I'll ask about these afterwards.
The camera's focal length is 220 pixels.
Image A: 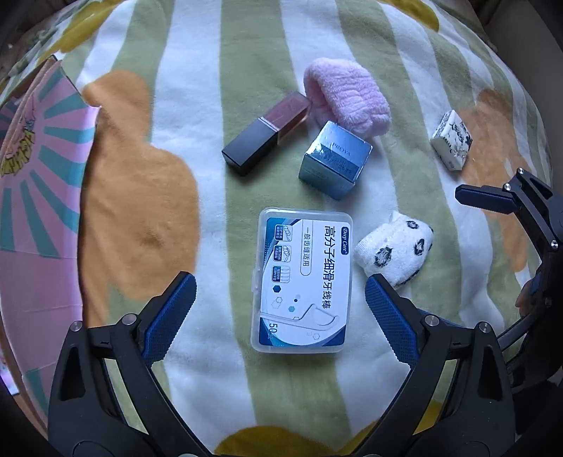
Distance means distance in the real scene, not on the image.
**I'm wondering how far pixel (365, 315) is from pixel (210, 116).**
About 212mm.

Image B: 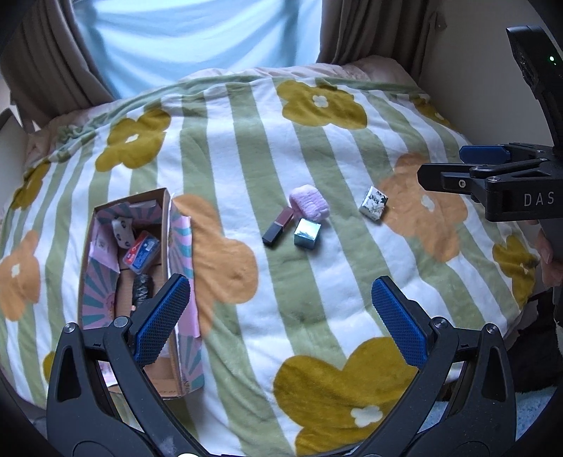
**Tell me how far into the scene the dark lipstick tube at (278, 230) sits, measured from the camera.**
About 392mm.

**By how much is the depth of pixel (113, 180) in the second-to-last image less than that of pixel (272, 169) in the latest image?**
300mm.

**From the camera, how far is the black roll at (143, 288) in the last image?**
About 332mm.

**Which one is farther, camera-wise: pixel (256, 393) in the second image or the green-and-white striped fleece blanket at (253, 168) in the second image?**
The green-and-white striped fleece blanket at (253, 168) in the second image.

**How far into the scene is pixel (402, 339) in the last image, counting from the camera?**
About 78mm.

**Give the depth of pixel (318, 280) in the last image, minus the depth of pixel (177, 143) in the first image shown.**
176mm.

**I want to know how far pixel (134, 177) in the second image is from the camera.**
About 490mm.

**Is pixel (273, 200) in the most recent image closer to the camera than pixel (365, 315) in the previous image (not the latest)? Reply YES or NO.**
NO.

